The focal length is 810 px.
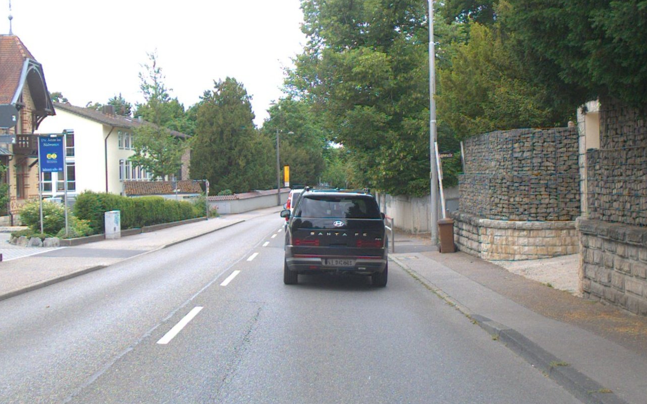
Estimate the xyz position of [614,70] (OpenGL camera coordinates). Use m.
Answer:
(3.02, 1.30, -8.42)

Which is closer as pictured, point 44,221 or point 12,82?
point 44,221

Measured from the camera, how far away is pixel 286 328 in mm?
9824

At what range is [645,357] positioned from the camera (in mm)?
7455

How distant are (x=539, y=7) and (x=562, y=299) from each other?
4672 millimetres

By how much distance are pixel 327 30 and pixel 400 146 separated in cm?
571

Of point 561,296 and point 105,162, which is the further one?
point 105,162

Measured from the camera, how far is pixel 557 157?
727 inches

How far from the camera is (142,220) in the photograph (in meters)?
41.1

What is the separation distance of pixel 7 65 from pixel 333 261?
3888 cm

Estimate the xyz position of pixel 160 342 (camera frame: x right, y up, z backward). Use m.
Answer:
(-1.72, -1.41, -8.52)

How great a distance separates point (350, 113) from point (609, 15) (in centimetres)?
2425

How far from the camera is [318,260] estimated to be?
542 inches

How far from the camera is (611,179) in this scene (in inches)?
463

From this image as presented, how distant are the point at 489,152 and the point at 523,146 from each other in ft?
6.10

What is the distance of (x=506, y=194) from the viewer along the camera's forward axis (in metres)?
19.0

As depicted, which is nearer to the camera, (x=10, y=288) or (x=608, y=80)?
(x=608, y=80)

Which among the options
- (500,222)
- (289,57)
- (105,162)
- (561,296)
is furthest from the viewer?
(105,162)

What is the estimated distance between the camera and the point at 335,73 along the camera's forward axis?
107ft

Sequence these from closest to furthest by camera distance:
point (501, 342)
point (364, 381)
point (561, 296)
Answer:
point (364, 381), point (501, 342), point (561, 296)

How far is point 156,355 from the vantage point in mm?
7885

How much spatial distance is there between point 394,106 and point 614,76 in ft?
82.3

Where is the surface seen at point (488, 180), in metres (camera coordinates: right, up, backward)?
(4.06, 0.50, -20.01)
